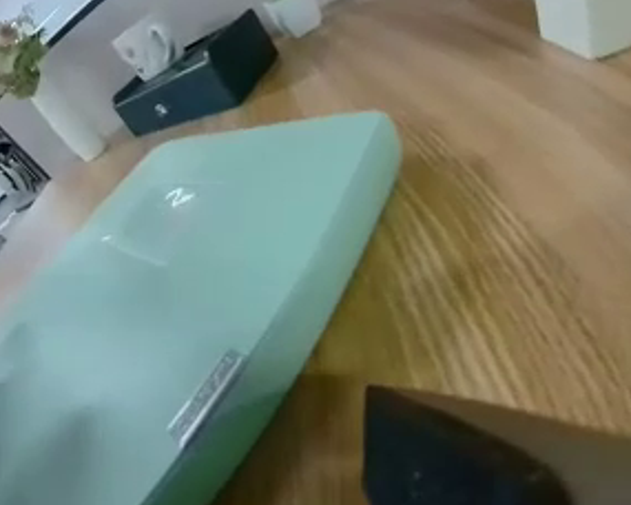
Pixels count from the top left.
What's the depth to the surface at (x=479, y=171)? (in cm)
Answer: 19
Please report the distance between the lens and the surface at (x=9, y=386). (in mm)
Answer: 136
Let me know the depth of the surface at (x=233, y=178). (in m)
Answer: 0.20
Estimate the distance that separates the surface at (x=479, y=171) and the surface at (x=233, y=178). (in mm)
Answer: 139
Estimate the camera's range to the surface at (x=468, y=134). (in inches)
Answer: 8
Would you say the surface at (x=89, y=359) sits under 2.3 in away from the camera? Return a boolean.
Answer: False
